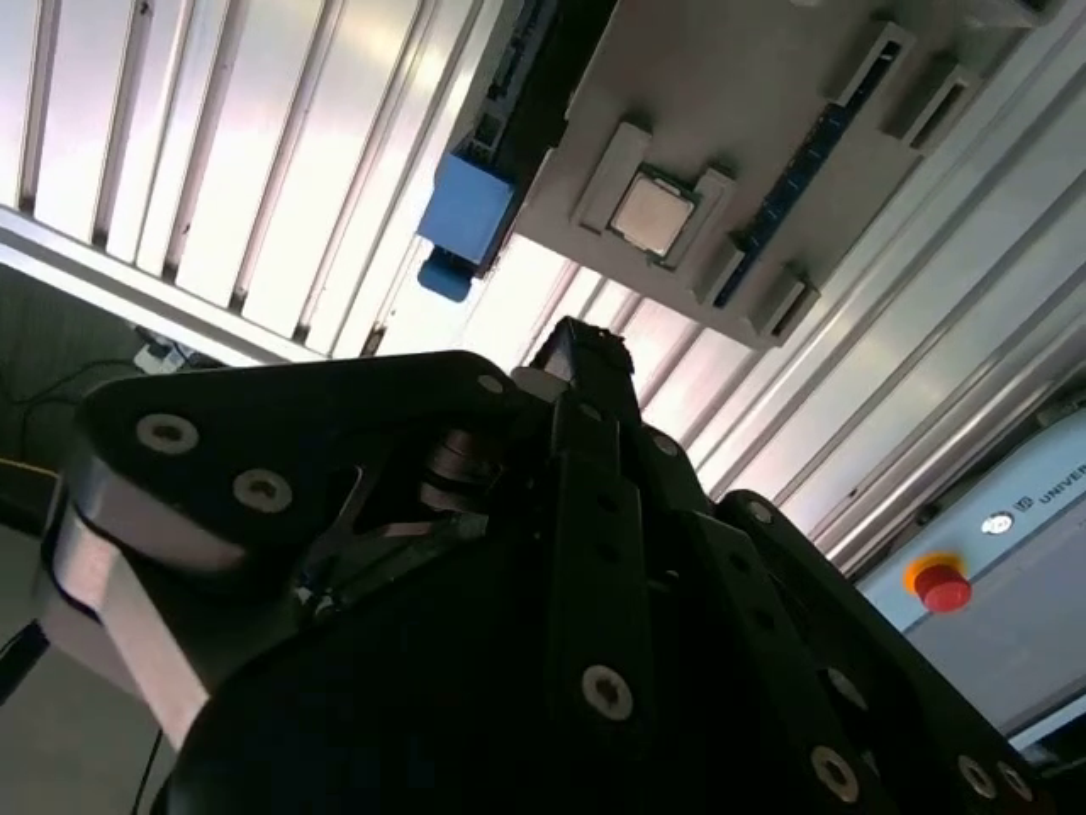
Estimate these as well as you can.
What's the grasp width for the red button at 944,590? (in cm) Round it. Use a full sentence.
Measured across, the red button at 944,590 comes to 3 centimetres.
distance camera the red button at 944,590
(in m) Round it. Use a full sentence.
From where the picture was taken, the red button at 944,590 is about 0.40 metres away.
